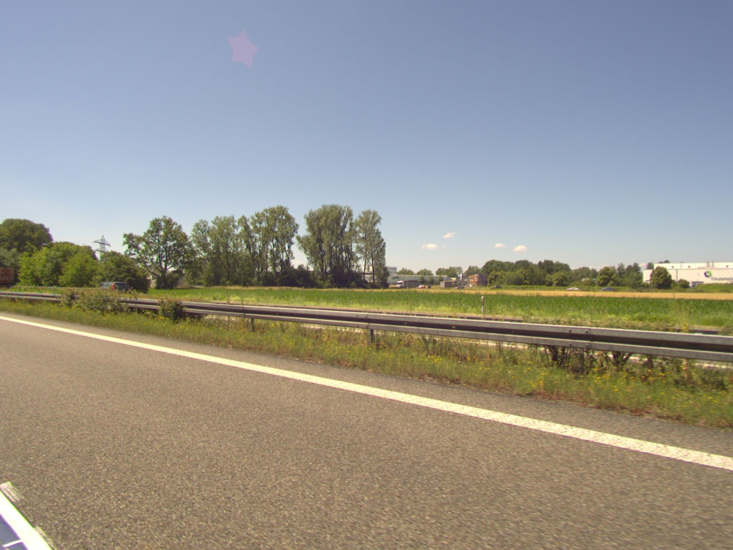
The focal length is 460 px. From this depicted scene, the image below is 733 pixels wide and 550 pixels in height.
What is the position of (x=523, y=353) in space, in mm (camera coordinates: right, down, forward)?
(2931, 1428, 8854)

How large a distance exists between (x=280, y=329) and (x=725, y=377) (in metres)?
8.44

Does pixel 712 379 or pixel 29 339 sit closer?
pixel 712 379

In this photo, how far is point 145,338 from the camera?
1108 cm

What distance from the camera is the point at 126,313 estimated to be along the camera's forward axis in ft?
52.3

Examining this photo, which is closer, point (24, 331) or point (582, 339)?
point (582, 339)

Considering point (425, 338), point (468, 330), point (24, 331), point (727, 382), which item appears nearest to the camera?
point (727, 382)

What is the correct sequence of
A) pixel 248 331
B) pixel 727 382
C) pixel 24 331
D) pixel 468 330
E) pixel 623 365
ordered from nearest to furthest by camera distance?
pixel 727 382 → pixel 623 365 → pixel 468 330 → pixel 248 331 → pixel 24 331

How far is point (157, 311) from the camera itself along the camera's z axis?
15135 mm

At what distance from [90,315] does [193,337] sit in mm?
7316

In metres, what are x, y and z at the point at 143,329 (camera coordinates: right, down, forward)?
(-6.08, 1.44, 12.36)

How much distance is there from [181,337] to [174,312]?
2834mm

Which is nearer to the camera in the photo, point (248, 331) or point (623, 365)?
point (623, 365)

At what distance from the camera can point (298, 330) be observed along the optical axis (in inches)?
432

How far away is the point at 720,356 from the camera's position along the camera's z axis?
5.77 m

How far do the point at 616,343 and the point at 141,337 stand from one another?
33.0 feet

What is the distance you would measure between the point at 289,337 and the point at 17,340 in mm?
6484

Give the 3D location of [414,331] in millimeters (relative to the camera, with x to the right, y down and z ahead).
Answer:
(866, 995, 8514)

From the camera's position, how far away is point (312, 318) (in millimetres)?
10068

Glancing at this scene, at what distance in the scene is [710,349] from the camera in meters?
5.89

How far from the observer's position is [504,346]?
25.7 ft

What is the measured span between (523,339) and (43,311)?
66.0 feet

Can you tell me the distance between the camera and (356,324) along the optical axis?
30.5 feet
